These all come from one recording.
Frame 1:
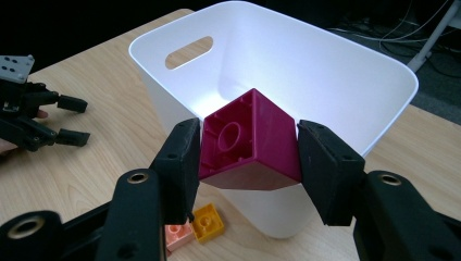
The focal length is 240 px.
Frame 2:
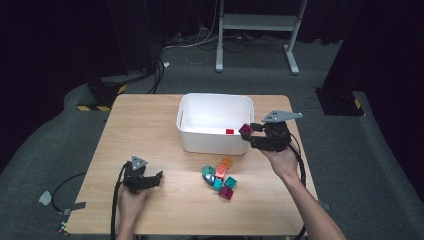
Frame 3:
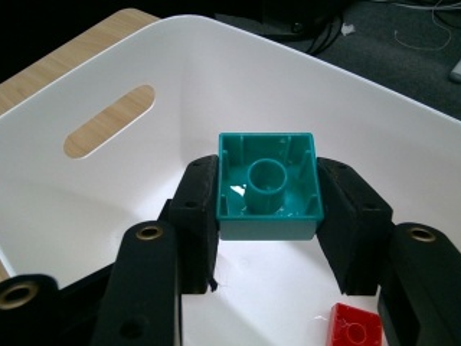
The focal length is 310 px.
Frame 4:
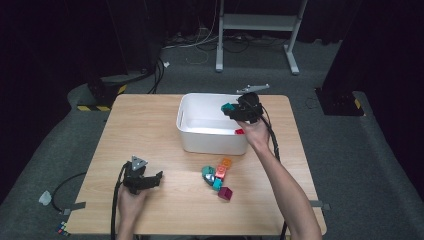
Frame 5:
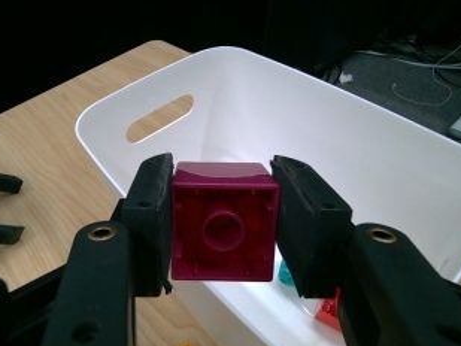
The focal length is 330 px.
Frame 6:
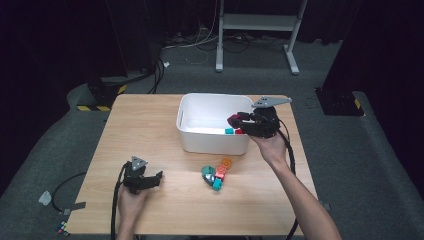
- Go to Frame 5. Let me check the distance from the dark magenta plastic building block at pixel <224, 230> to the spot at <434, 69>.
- 201.5 cm.
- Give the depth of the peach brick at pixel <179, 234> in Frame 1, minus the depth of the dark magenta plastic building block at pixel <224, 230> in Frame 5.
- 15.5 cm.
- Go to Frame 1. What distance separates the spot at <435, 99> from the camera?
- 131.6 cm.
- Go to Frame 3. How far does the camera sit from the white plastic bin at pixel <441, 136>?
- 15.3 cm.
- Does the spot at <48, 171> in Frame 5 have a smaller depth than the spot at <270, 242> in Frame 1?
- No.
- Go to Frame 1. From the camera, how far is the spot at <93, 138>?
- 37.0 cm.
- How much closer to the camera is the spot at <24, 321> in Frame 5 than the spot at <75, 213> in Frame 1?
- 23.5 cm.
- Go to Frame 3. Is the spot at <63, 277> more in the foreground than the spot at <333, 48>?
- Yes.
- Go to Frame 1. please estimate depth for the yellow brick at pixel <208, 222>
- 26.5 cm.
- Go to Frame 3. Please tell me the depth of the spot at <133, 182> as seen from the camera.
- 29.0 cm.
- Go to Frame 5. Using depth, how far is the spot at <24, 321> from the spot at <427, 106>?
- 178.3 cm.
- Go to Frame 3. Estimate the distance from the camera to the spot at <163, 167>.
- 31.2 cm.
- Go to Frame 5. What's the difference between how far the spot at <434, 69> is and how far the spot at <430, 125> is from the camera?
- 28.0 cm.
